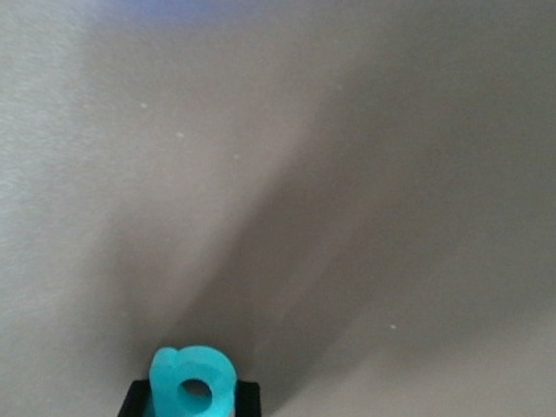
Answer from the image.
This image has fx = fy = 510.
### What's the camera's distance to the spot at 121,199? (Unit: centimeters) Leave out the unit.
13.8

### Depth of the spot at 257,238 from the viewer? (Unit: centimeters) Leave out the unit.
14.6

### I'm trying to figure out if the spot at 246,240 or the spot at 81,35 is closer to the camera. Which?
spot at 81,35

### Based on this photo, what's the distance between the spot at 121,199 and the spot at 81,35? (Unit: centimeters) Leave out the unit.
4.3

